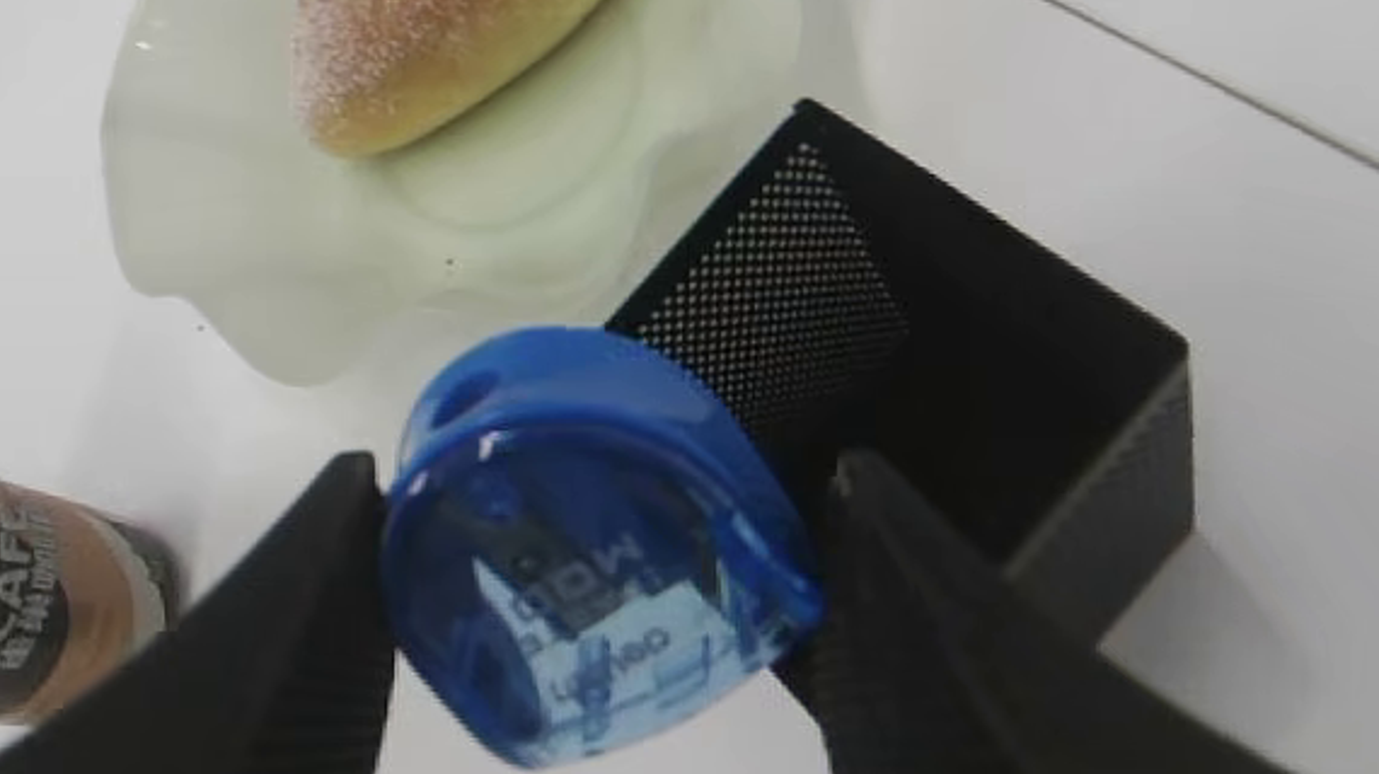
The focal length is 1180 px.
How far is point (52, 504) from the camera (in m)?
0.318
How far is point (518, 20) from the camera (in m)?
0.337
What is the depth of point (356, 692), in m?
0.101
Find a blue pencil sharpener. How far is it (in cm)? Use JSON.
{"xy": [596, 562], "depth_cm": 10.8}
